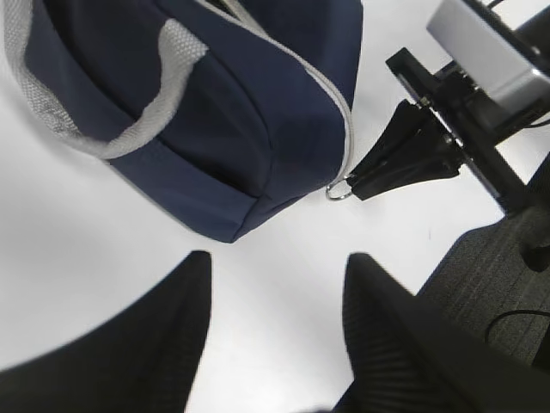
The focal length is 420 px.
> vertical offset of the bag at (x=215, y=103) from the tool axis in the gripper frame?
0.041 m up
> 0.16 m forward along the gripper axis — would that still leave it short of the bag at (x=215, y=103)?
no
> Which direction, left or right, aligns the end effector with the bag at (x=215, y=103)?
left
